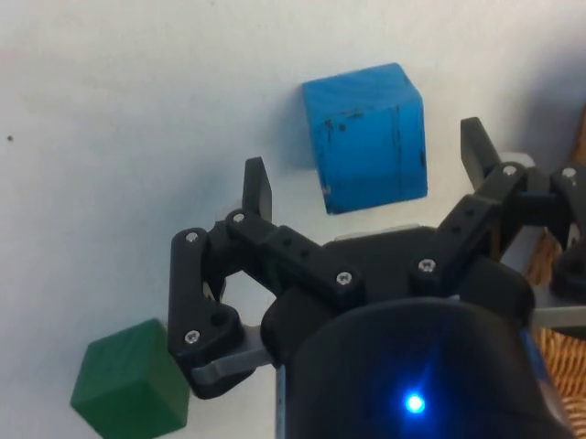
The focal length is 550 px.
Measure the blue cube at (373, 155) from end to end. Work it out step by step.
True size ≈ 6.8 cm
Opposite edges: (357, 71), (383, 204)
Size in pixels = sqrt((383 - 357)^2 + (204 - 71)^2) = 136 px
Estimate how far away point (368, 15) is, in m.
0.266
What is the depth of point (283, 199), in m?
0.317
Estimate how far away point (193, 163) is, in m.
0.300
